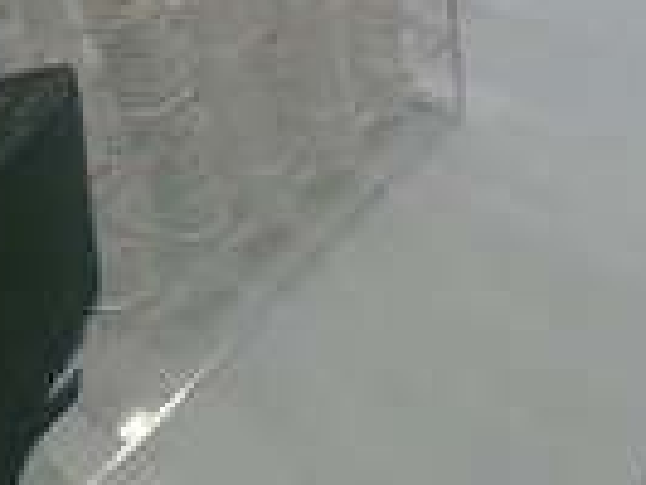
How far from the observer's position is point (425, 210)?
0.282 m

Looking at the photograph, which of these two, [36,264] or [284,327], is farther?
[284,327]

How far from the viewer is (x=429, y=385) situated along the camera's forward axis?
246 mm

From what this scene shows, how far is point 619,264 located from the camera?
260 mm

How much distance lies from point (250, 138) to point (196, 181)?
0.066 ft

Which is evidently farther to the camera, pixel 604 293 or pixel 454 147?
pixel 454 147

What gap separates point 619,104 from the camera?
29.8cm

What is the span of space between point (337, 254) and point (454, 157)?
46 millimetres

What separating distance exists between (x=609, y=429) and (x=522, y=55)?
0.133m

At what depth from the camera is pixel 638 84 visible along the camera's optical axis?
11.90 inches

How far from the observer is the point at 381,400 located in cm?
24.5

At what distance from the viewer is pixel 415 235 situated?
278mm

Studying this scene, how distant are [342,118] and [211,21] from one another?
0.056m

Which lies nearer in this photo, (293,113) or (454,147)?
(293,113)

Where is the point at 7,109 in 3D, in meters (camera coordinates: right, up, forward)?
(-0.026, 0.011, 0.090)

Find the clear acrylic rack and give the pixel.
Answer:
(187, 283)

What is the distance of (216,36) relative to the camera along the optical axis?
0.229 m

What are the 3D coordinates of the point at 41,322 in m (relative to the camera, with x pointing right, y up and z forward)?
(-0.023, -0.006, 0.090)
